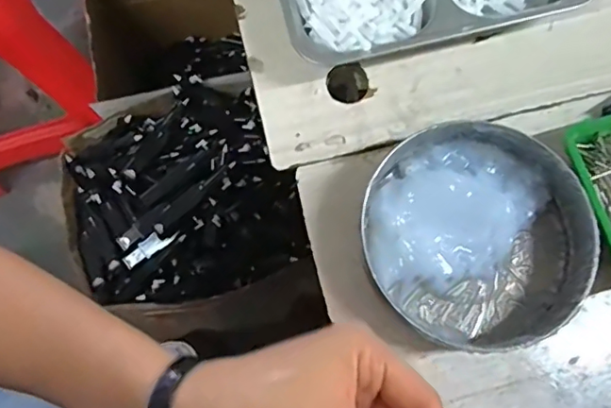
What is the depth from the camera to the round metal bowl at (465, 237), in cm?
34.4
